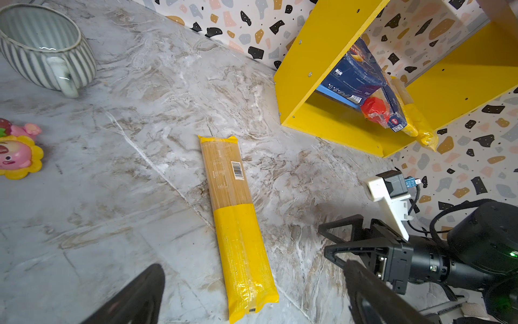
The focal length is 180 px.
camera depth of the striped grey mug: 9.7 in
sideways offset of the striped grey mug from fingertips: 11.4 in to the left
Wrist camera up/down from the gripper axis toward the striped grey mug: up
